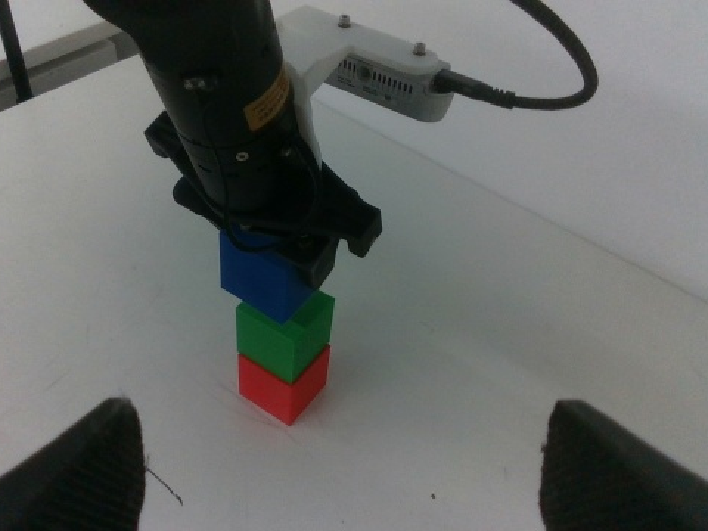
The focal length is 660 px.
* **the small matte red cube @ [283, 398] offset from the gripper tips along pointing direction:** 32.7 cm
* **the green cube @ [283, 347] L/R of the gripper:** left
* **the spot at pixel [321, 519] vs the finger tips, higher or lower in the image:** lower
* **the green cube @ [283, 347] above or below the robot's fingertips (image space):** above
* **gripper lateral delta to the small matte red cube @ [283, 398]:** 2.6 cm left
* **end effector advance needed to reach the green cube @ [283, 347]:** 30.7 cm
